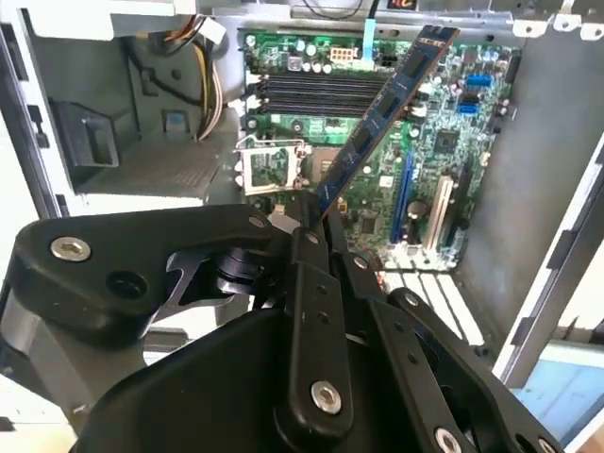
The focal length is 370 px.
**Question:** Say whether the point at (263, 57) is located less than 30 in from the camera that shot this.
**Answer:** yes

**Question:** How far from the camera would you say the point at (576, 329) is?
**Answer:** about 19.9 in

**Question:** When you look at this photo, can you tell me which of the two, the point at (118, 23) or the point at (335, 223), is positioned farther away from the camera that took it?
**Answer:** the point at (118, 23)

**Question:** Give the depth of the point at (102, 348) relative to the camera.
**Answer:** about 2.6 in

